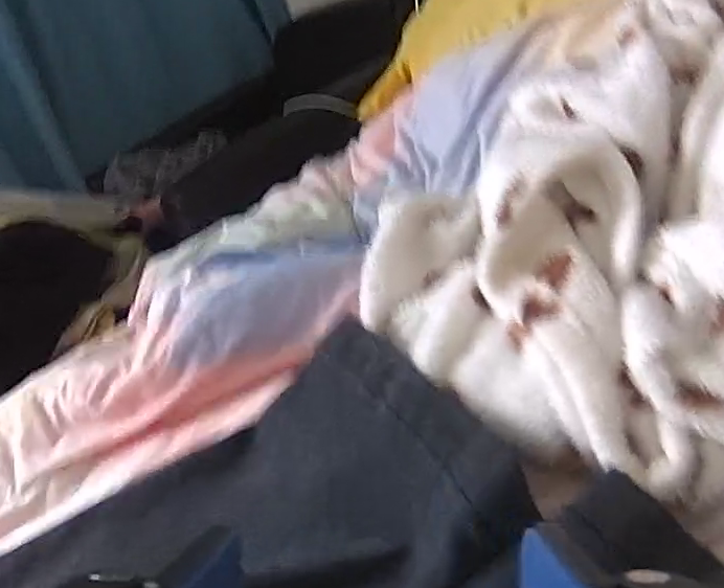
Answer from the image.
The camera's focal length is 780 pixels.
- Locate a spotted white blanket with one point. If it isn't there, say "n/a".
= (x=629, y=269)
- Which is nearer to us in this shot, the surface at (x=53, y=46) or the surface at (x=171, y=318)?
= surface at (x=171, y=318)
